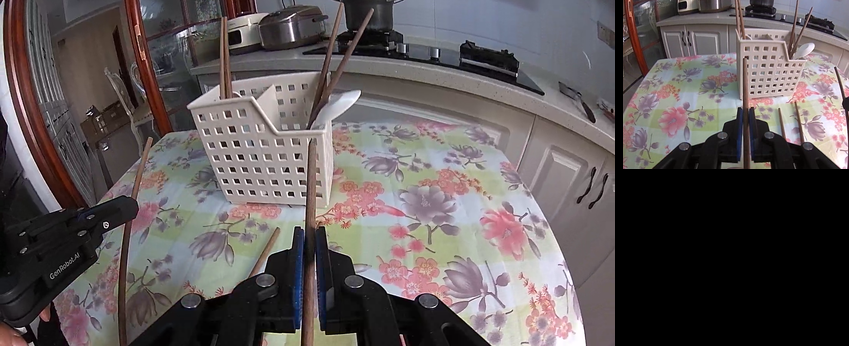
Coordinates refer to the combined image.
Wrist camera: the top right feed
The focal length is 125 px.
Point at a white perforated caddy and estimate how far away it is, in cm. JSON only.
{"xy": [766, 77], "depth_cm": 25.9}
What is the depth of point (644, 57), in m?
0.957
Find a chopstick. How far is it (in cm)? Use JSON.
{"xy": [745, 93], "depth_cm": 14.4}
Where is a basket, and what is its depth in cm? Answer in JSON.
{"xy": [772, 69], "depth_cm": 24.7}
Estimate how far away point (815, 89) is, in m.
0.336
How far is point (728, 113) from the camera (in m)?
0.263
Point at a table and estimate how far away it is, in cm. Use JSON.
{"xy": [651, 101], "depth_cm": 26.6}
